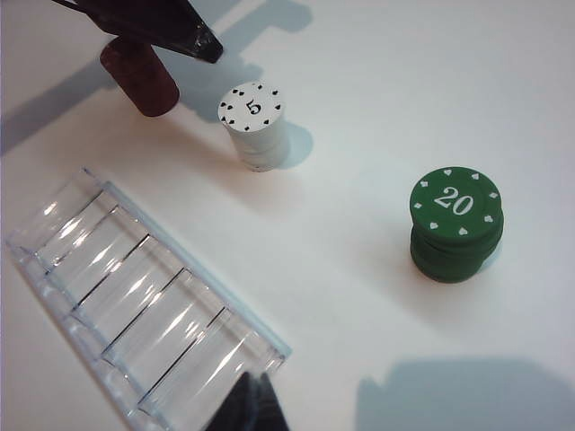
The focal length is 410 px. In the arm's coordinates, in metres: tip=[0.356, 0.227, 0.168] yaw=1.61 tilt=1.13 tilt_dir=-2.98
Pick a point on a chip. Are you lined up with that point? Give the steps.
Chip: pixel (251, 106)
Spot straight below the gripper: (338, 428)
Error right in the picture ~ -0.040 m
Error up in the picture ~ 0.175 m
Picture right, in the arm's axes = (cos(yaw), sin(yaw)) = (cos(1.61), sin(1.61)) = (-0.039, 0.999)
Picture up, in the arm's axes = (-sin(yaw), cos(yaw)) = (-0.999, -0.039)
Move = error right * picture right + error up * picture up = -0.040 * (-0.039, 0.999) + 0.175 * (-0.999, -0.039) = (-0.173, -0.047) m
Target = tip + move = (0.356, 0.227) + (-0.173, -0.047) = (0.183, 0.180) m
Length of the move = sqrt((-0.173)**2 + (-0.047)**2) = 0.179 m
Lined up (within 0.02 m)? 0.179 >= 0.02, so no
